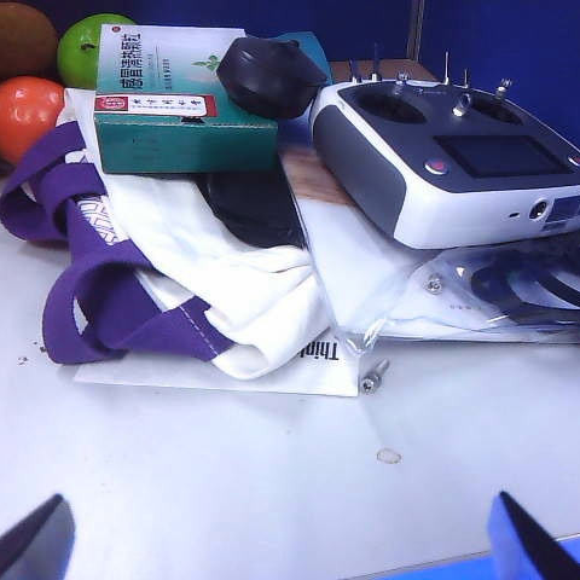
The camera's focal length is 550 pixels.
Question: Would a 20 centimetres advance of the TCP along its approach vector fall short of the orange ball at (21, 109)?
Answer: yes

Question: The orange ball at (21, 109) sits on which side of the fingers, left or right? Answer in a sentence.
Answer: The side of the gripper that the orange ball at (21, 109) is on is the left.

